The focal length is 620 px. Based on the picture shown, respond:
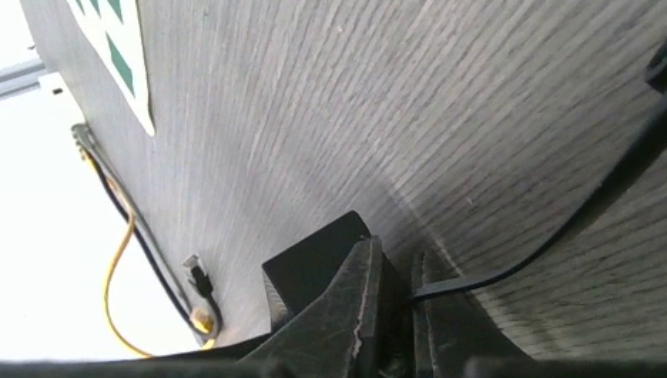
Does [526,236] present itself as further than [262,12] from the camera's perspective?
No

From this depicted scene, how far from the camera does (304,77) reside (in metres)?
0.182

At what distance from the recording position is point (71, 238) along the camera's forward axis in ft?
2.844

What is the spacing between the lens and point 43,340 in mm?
820

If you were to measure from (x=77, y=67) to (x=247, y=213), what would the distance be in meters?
0.370

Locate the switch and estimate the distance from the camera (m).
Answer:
(304, 267), 0.171 m

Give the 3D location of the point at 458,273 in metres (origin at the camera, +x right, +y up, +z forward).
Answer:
(0.032, -0.021, 0.154)

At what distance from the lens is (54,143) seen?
35.58 inches

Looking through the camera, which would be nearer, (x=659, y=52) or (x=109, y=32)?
(x=659, y=52)

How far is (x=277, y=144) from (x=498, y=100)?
0.410 feet

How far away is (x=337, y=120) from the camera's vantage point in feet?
0.579

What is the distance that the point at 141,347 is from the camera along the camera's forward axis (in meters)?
0.845

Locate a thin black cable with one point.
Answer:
[575, 217]

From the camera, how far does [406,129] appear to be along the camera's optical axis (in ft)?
0.478

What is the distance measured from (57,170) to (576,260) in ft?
2.905

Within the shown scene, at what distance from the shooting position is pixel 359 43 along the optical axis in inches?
5.80

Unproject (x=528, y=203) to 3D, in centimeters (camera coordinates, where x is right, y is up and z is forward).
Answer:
(3.9, -0.3, 11.8)

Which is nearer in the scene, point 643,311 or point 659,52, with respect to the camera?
point 659,52

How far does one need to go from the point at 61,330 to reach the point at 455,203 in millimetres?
800
